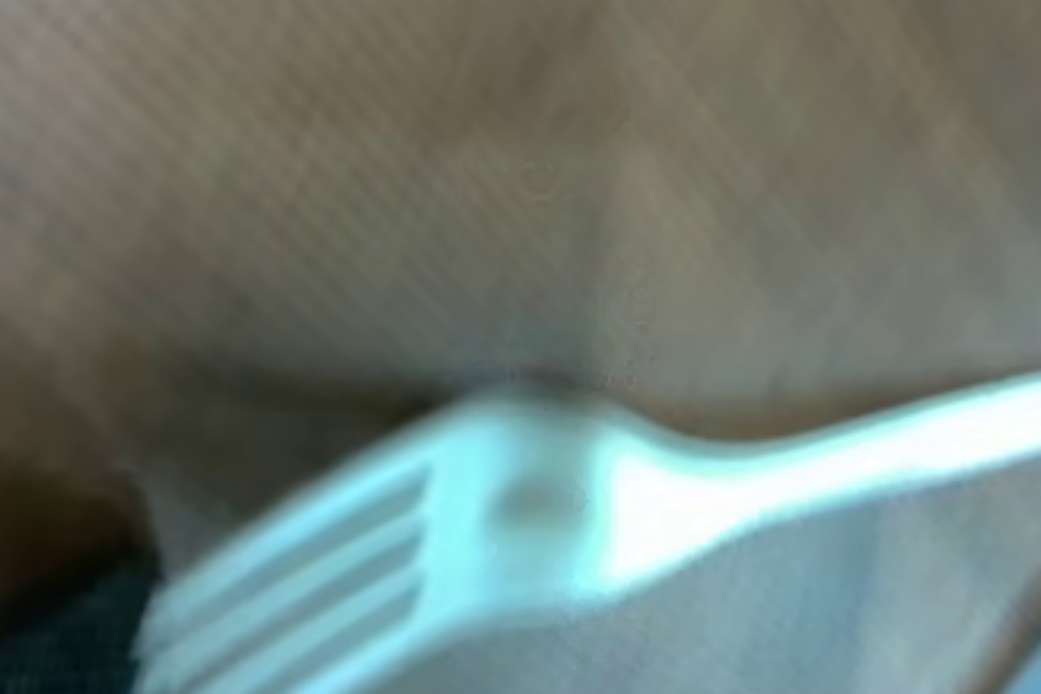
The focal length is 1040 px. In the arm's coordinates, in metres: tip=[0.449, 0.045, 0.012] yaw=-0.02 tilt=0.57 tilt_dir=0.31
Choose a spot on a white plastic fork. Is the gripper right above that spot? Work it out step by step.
White plastic fork: at (533, 501)
Where the gripper would land: (518, 463)
Offset right in the image ≈ 0.002 m
Offset up in the image ≈ -0.005 m
Image right, in the arm's axes = (cos(yaw), sin(yaw)) = (cos(-0.02), sin(-0.02)) = (1.000, -0.020)
Image up, in the arm's axes = (-sin(yaw), cos(yaw)) = (0.020, 1.000)
Move = offset right · image right + offset up · image up = 0.002 · (1.000, -0.020) + (-0.005) · (0.020, 1.000) = (0.002, -0.005) m
Target = tip + move = (0.449, 0.045) + (0.002, -0.005) = (0.451, 0.040) m
Length of the move = √(0.002² + (-0.005)²) = 0.005 m
Lined up (within 0.02 m)? 0.005 < 0.02, so yes
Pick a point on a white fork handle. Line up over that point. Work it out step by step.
White fork handle: at (969, 431)
Where the gripper would land: (518, 463)
Offset right in the image ≈ 0.076 m
Offset up in the image ≈ -0.015 m (measured parallel to the ground, though from here the point appears above the landing spot)
Image right, in the arm's axes = (cos(yaw), sin(yaw)) = (cos(-0.02), sin(-0.02)) = (1.000, -0.020)
Image up, in the arm's axes = (-sin(yaw), cos(yaw)) = (0.020, 1.000)
Move = offset right · image right + offset up · image up = 0.076 · (1.000, -0.020) + (-0.015) · (0.020, 1.000) = (0.076, -0.017) m
Target = tip + move = (0.449, 0.045) + (0.076, -0.017) = (0.525, 0.028) m
Length of the move = √(0.076² + (-0.017)²) = 0.078 m
Lined up already (within 0.02 m)? 0.078 ≥ 0.02, so no
